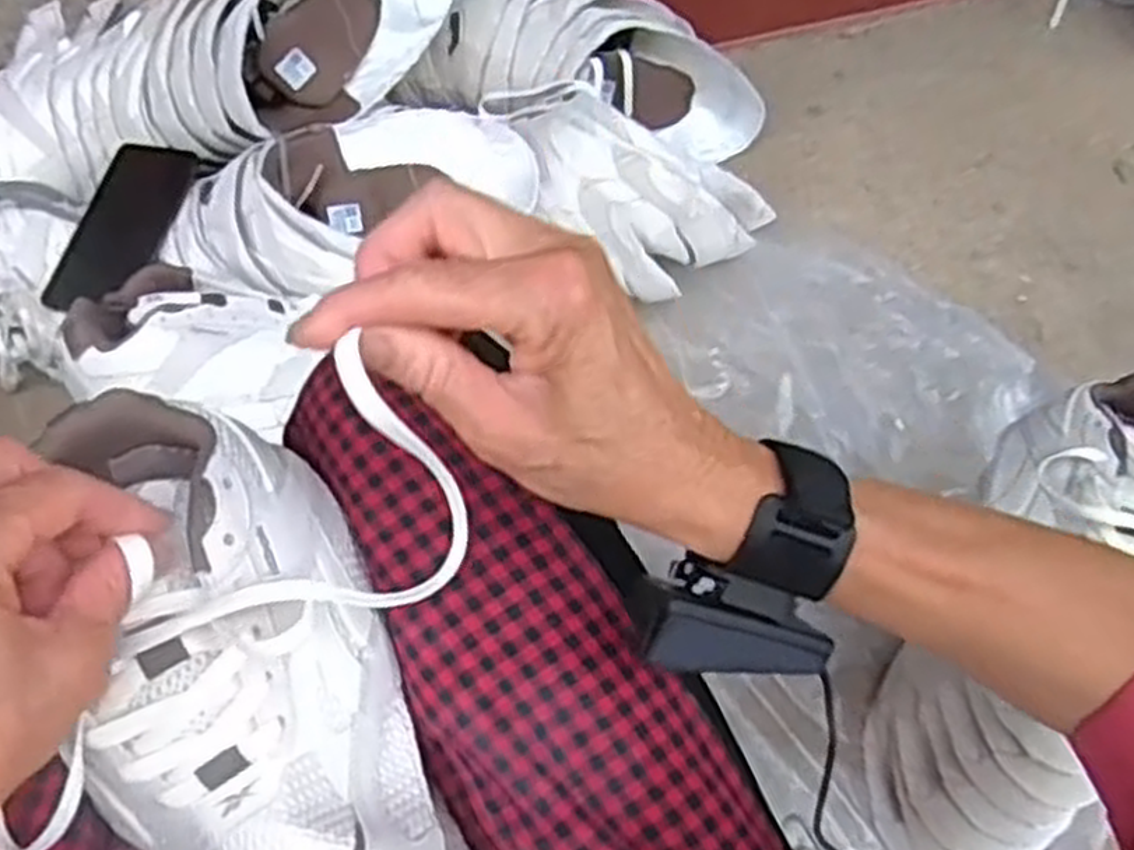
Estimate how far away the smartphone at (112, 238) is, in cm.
86.7
